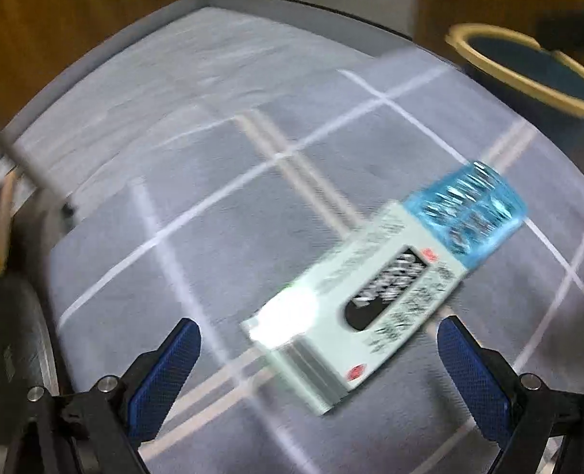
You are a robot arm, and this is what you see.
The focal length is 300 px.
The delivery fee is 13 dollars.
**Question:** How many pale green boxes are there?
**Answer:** One

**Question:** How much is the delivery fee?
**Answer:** 13 dollars

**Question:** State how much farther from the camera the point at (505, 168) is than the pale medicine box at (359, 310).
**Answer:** ~5.4 cm

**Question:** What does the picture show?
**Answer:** A pale box with a dark patch and a smaller blue item lie on a grey surface with light grid lines, with dark gripper fingers at the photo's edge.

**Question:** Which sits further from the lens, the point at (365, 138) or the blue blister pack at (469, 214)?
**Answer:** the point at (365, 138)

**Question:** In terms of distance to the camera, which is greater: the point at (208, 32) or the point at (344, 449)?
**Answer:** the point at (208, 32)

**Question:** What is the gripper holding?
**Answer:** Nothing

